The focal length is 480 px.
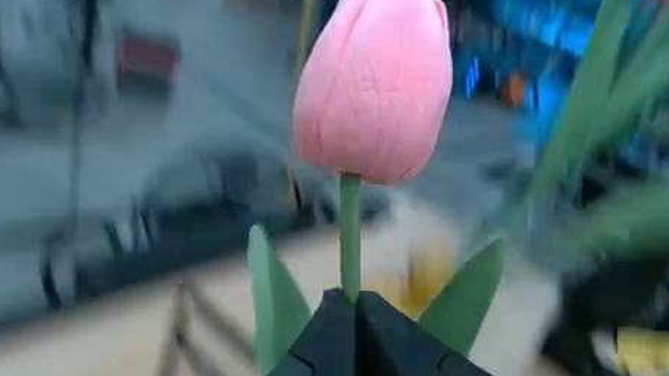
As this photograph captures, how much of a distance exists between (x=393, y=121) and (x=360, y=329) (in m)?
0.043

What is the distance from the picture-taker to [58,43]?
2.935 meters

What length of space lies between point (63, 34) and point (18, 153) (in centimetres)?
119.5

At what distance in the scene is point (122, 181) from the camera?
2.173 metres

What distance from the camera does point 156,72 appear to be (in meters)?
3.180

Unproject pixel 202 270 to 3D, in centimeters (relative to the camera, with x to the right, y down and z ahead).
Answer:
(-16.6, 10.4, 57.9)

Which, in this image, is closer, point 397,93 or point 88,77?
point 397,93

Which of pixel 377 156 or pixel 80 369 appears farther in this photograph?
pixel 80 369

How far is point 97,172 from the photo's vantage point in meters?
2.171

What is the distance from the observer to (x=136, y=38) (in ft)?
9.953

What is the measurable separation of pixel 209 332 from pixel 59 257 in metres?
1.612

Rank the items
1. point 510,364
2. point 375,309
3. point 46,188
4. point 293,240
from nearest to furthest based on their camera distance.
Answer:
1. point 375,309
2. point 510,364
3. point 293,240
4. point 46,188

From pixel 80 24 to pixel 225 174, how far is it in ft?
6.605

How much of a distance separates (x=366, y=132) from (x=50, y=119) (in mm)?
2770

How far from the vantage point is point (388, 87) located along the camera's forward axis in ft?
0.334

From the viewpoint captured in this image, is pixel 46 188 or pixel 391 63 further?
pixel 46 188

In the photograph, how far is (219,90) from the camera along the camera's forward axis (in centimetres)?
368.5

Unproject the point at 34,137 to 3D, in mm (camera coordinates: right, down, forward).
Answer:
(-1448, -246, 2215)

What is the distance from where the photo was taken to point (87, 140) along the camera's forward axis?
2378 millimetres

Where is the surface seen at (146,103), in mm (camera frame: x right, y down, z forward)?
(-1205, -538, 3007)

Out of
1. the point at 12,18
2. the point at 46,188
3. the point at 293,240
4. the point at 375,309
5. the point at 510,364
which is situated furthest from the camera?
the point at 12,18

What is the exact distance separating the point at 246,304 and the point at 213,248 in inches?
4.09

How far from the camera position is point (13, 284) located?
145.4cm
